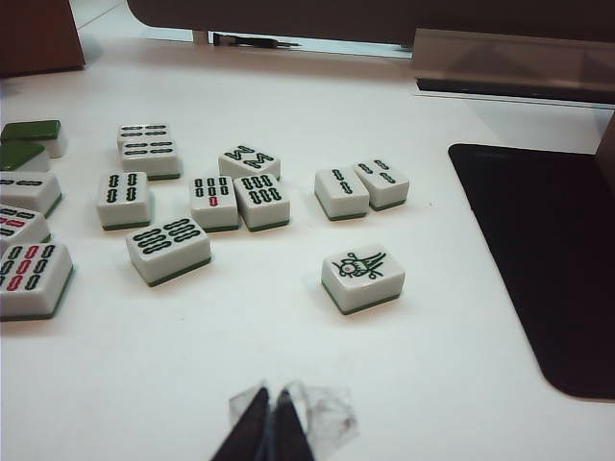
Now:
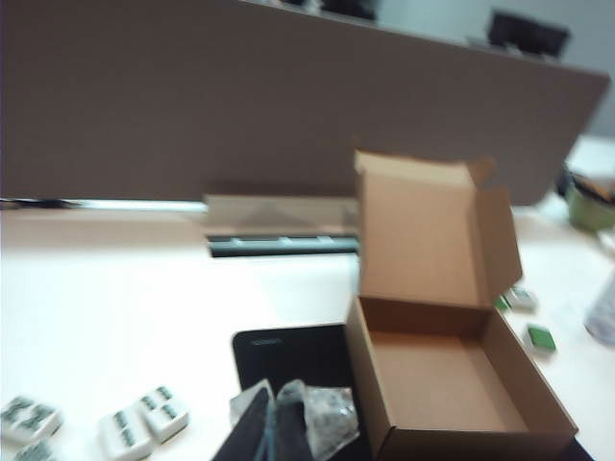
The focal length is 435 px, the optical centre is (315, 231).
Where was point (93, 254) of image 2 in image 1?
[302, 78]
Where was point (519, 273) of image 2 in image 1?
out of view
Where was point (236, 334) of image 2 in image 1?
[455, 145]
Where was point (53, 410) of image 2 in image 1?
[272, 158]
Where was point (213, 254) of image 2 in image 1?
[421, 88]
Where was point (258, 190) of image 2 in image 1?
[477, 29]
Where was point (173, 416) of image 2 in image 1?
[393, 181]
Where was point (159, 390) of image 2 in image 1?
[375, 162]
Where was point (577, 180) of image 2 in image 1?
out of view
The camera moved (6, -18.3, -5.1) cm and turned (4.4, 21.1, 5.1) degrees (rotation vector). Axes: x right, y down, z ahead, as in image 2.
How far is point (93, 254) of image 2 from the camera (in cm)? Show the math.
Same point in image 1: (302, 78)
Lens distortion: small
Without the rotation = (302, 78) rotated by (-4.4, -21.1, -5.1) degrees = (121, 112)
Parallax in y = 112 − 254 = -142 px
Pixels from centre = 112 − 231 = -119 px
Depth = (focal length × move down − pixels from centre × move ahead) / parallax = (435 × (-18.3) − (-119) × (-5.1)) / (-142) = (-7960.5 − 606.9) / (-142) = -8567.4 / (-142) = 60.3 cm
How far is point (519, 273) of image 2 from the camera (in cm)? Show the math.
Same point in image 1: out of view, so can't triangulate
Depth ≈ 56.1 cm
